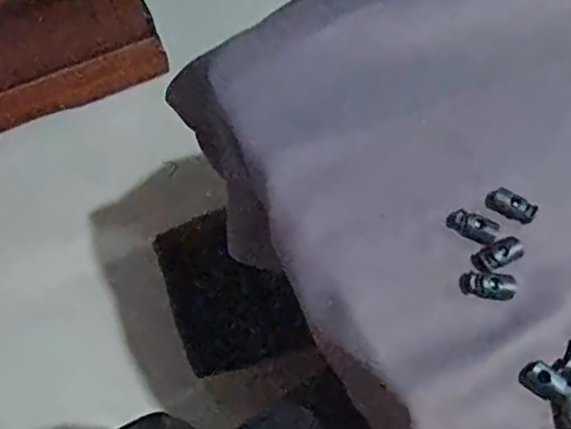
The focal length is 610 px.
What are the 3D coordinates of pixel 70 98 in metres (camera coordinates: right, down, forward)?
(-0.389, -0.208, 1.093)

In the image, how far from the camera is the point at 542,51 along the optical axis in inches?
17.94

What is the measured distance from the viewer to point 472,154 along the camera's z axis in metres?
0.41

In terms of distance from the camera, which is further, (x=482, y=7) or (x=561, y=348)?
(x=482, y=7)

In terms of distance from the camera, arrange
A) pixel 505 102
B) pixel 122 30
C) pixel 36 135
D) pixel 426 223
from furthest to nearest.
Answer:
pixel 36 135 → pixel 122 30 → pixel 505 102 → pixel 426 223

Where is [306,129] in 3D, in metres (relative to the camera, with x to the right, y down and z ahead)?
(0.014, -0.056, 0.402)

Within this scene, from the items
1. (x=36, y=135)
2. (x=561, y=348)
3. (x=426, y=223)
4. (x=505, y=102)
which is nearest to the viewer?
(x=561, y=348)

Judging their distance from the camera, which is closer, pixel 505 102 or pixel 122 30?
pixel 505 102

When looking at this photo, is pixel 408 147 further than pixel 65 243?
No

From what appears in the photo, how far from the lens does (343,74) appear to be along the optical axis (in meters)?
0.42

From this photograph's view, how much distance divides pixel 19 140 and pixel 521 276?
3.309ft

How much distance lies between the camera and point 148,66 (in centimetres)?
111.7

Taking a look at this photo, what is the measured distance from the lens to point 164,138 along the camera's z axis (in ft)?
4.18

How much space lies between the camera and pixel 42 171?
1.19m

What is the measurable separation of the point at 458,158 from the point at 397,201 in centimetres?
5.8

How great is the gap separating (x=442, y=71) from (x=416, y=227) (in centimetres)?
13.3

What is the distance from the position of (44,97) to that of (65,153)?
16.1 centimetres

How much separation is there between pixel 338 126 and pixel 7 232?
40.40 inches

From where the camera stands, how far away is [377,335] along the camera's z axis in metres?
0.36

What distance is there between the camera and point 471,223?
37.6 centimetres

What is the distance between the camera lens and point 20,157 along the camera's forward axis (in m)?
1.16

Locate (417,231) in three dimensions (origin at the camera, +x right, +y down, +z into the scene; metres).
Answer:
(0.083, 0.011, 0.381)

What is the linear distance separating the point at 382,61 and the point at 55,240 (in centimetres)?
102.8
